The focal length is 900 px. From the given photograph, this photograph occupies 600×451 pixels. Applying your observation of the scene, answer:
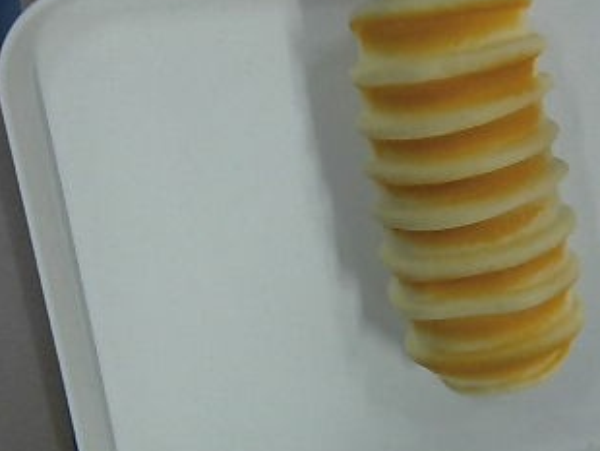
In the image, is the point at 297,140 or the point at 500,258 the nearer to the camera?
the point at 500,258

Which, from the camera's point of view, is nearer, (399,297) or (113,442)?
(399,297)

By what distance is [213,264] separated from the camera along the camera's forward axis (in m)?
0.33

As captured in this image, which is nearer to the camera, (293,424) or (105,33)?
(105,33)

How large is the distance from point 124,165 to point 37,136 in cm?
3.1

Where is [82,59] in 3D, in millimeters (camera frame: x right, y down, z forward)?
(-73, -56, 304)

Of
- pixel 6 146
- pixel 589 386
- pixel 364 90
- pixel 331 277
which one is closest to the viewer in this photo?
pixel 364 90

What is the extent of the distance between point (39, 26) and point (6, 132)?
41 mm

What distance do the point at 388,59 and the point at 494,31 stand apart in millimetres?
34

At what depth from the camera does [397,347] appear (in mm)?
351

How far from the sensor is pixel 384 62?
279mm

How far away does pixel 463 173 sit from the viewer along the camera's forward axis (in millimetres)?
281

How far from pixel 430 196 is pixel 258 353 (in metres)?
0.10

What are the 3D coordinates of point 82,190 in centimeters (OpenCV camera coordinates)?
(-7.7, -1.2, 32.0)

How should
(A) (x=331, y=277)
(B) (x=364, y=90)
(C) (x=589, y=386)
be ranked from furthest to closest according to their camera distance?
(C) (x=589, y=386) > (A) (x=331, y=277) > (B) (x=364, y=90)

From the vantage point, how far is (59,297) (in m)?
0.33

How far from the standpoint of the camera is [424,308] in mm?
307

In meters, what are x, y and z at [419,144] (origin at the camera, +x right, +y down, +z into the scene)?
(0.038, -0.026, 0.284)

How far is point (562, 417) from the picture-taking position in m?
0.37

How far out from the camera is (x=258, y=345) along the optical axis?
1.138 ft

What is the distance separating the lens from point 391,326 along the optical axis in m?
0.35

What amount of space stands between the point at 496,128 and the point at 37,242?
160 mm
